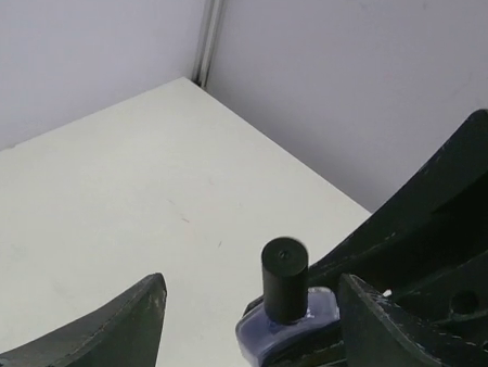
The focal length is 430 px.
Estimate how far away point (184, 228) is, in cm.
67.3
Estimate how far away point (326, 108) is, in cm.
80.9
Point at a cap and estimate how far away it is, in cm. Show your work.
Position in the image: (283, 277)
Opposite edges: (262, 280), (307, 280)
Apparent size = 307 - 262 = 45 px
True size: about 1.4 cm
Depth = focal length * true size / apparent size = 430 * 1.4 / 45 = 13.4 cm
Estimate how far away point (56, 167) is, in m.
0.676
